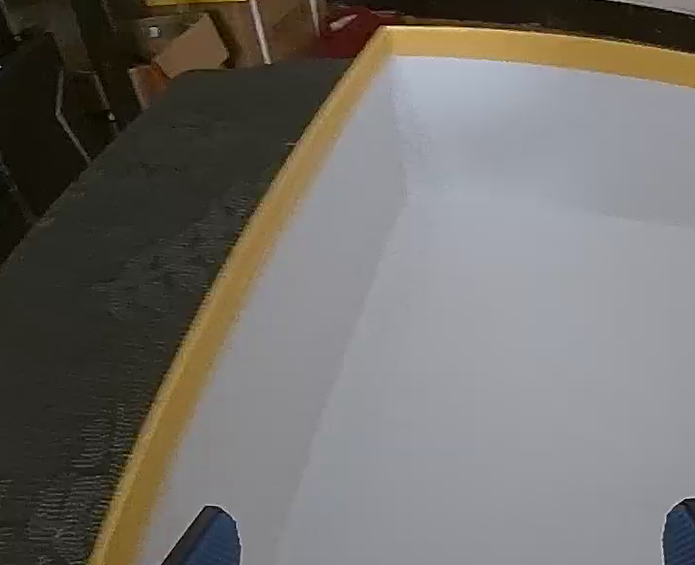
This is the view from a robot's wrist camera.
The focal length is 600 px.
### Give me the range from the camera to point (241, 21).
1154 mm.

### Tell me which of point (638, 144) and point (483, 6) sits nearer to the lens.
Point (638, 144).

### I want to know how far point (458, 531) is from the camera.
209 mm.

